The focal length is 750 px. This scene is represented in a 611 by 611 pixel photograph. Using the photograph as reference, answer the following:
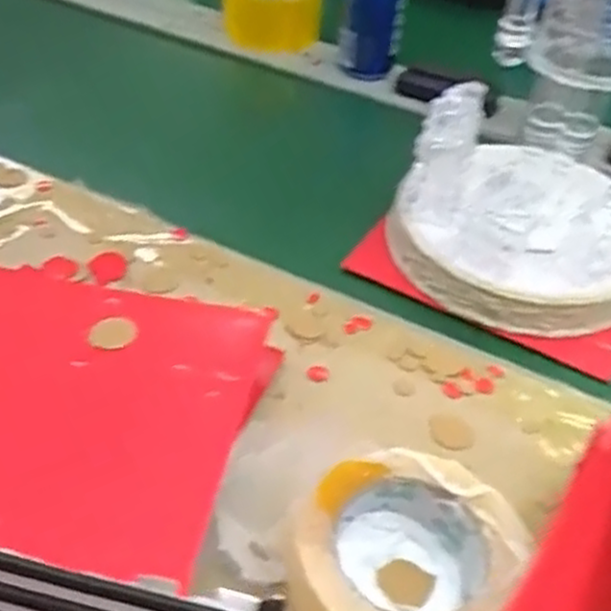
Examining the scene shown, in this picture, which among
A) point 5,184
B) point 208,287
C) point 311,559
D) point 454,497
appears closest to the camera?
point 311,559

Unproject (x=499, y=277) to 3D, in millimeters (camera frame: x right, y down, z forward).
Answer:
(145, -21, 570)

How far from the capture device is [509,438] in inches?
19.61

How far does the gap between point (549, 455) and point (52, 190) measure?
18.38 inches

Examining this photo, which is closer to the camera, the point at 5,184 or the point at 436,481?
the point at 436,481

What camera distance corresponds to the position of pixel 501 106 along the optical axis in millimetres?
815

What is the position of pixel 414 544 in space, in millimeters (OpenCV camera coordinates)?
(61, 134, 414)

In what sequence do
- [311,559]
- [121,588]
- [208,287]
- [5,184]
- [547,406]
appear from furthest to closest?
[5,184], [208,287], [547,406], [311,559], [121,588]

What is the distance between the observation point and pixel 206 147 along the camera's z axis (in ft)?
3.049

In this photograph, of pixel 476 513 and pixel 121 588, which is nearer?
pixel 121 588

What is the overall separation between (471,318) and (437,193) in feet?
0.348

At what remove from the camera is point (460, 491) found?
0.393 meters

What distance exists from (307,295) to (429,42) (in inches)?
19.20

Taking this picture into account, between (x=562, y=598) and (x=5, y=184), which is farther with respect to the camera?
(x=5, y=184)

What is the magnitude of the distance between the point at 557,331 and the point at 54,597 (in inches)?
17.90

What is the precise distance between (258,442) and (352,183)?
527 millimetres

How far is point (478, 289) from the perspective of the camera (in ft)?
1.887

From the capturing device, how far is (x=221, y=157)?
940 millimetres

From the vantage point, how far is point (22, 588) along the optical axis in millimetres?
217

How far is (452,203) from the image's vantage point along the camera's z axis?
0.614m

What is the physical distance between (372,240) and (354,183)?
0.870 ft

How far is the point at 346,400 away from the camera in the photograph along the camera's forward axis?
1.663ft

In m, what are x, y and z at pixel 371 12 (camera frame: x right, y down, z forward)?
(0.068, -0.305, 0.811)
